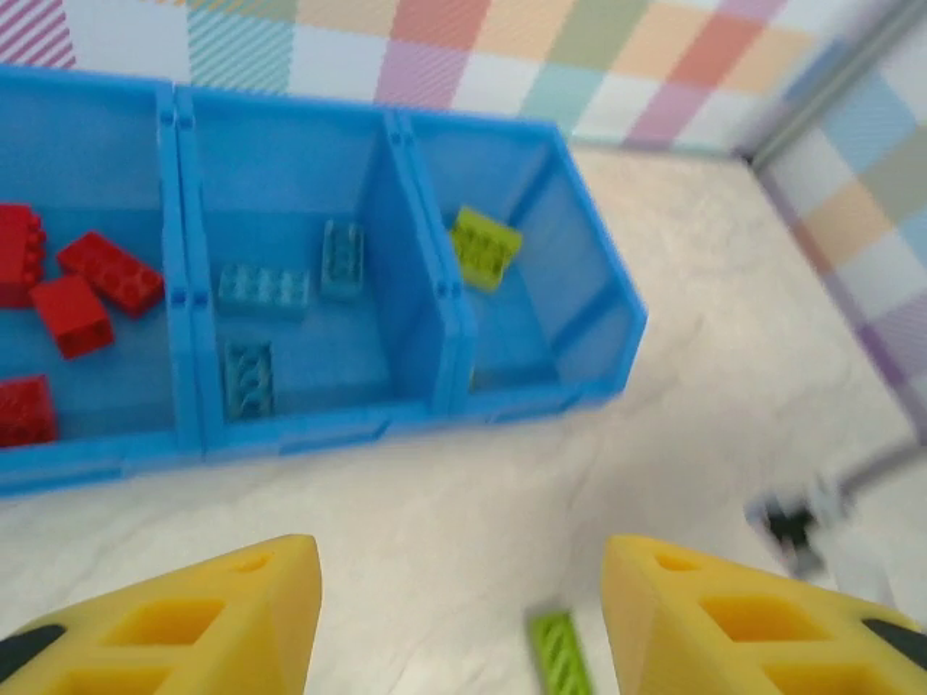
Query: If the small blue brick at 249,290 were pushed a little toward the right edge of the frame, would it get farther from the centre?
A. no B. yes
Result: A.
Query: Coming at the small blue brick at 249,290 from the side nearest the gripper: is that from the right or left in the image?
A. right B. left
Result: A.
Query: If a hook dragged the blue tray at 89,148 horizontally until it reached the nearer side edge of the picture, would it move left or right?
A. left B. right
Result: A.
